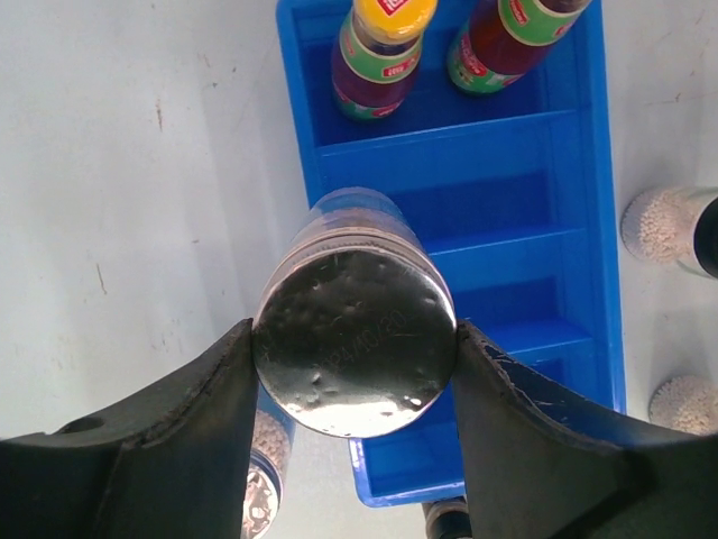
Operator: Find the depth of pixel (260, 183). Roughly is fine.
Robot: Roughly 0.39 metres.
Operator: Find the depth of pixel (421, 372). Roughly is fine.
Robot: Roughly 0.13 metres.
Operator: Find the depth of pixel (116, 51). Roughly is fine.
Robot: Roughly 0.36 metres.
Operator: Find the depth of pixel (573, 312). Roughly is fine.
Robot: Roughly 0.38 metres.
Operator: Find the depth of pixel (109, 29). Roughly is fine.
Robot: Roughly 0.36 metres.
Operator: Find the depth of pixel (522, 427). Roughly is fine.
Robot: Roughly 0.08 metres.
